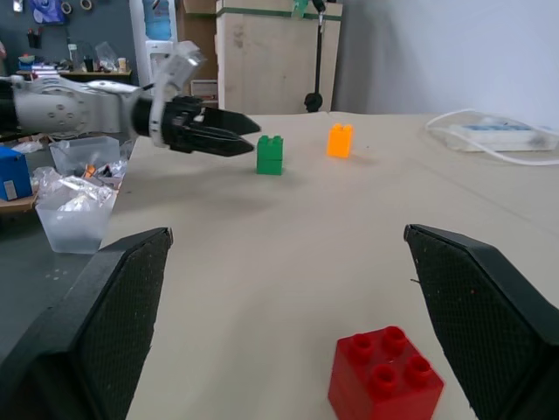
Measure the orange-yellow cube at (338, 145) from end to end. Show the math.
Physical size ≈ 4.4 cm
Edges: (337, 157), (342, 127)
Apparent size = √((342 - 337)² + (157 - 127)²) = 30 px
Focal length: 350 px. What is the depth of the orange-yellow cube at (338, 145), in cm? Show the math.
Distance from the camera = focal length · physical size / apparent size = 350 · 4.4 / 30 = 51.3 cm
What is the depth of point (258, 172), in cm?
43.4
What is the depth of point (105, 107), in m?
0.361
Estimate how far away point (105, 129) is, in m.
0.372
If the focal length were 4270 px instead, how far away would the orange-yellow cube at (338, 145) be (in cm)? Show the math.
Distance from the camera = focal length · physical size / apparent size = 4270 · 4.4 / 30 = 626.3 cm
